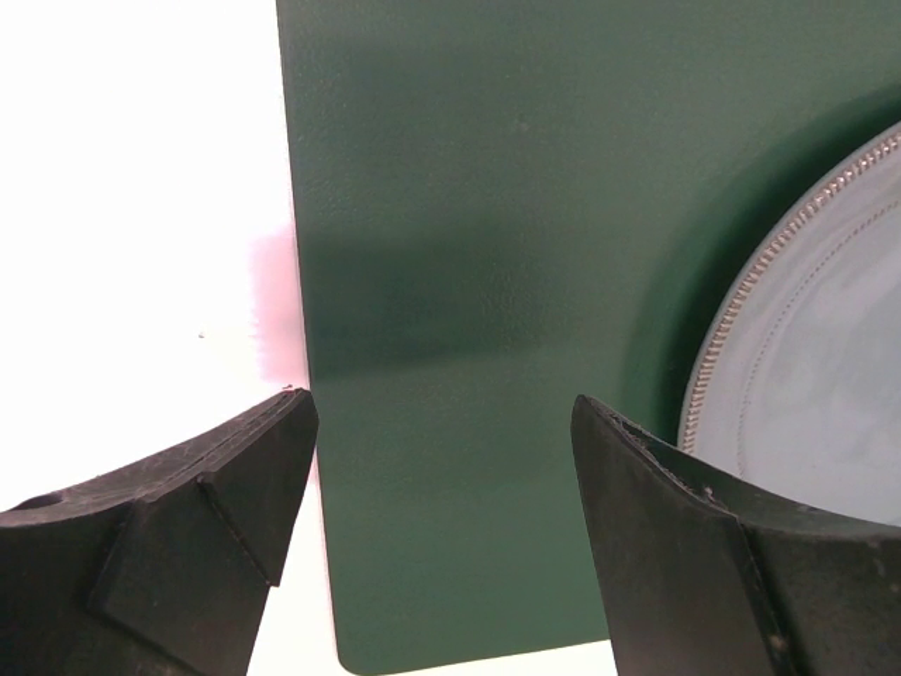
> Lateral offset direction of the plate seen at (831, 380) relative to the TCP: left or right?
right
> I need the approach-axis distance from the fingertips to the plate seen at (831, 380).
about 42 mm
